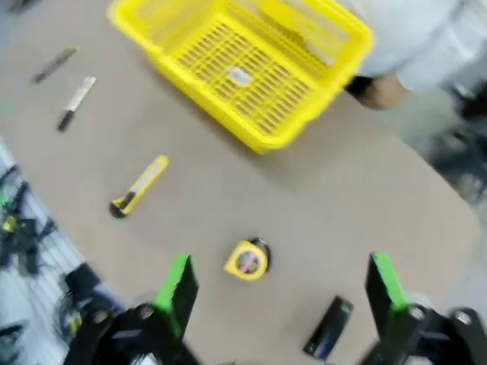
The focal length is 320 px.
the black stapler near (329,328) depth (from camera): 47 centimetres.
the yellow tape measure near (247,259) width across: 6 centimetres.
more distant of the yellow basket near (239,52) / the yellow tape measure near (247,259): The yellow basket.
